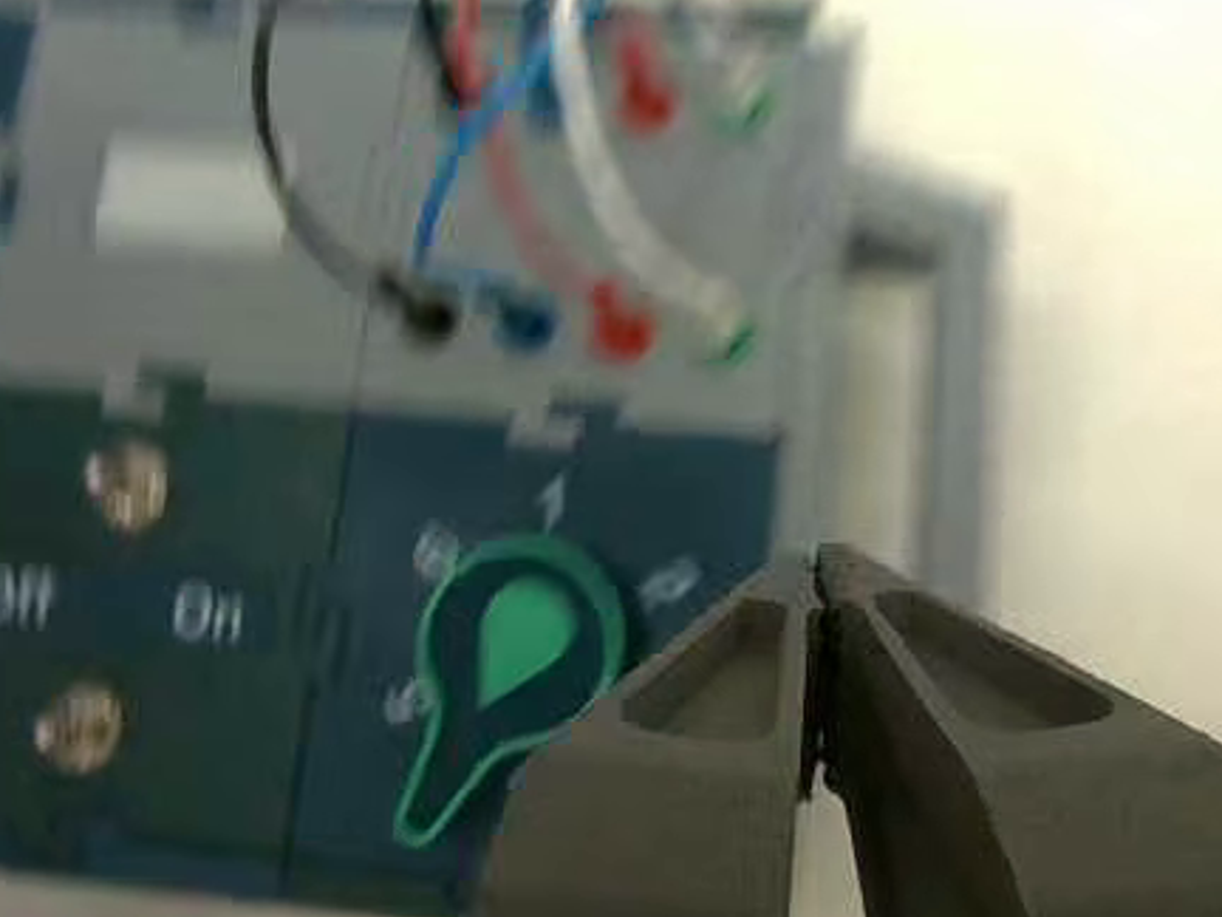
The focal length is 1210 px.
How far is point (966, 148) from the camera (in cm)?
31.7
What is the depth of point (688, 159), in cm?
28.7
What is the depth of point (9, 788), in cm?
26.4
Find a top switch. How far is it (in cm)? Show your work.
Pixel: (128, 482)
Opposite edges: (125, 437), (125, 533)
Size in the image = 533 - 437 = 96 px
Actual size: about 2.2 cm
Distance from the camera = focal length * actual size / size in the image = 1210 * 2.2 / 96 = 27.7 cm
